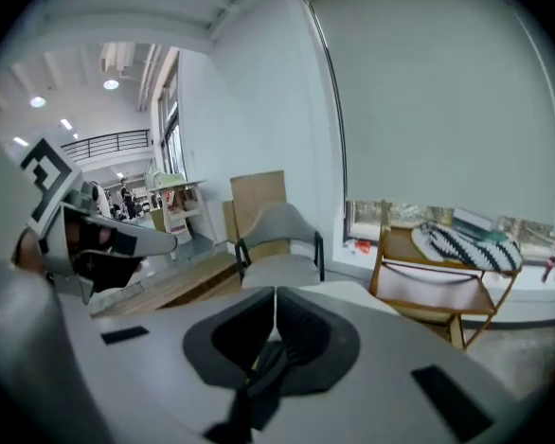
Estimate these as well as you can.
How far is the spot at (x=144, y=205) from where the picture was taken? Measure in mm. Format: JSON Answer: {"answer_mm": 4698}
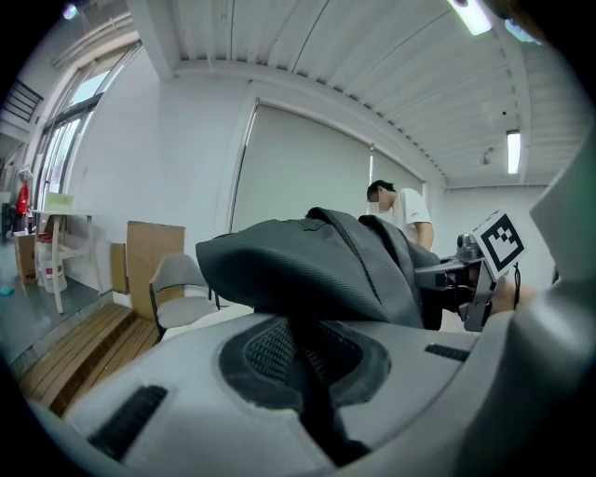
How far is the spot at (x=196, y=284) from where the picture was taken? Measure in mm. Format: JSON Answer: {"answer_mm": 1037}
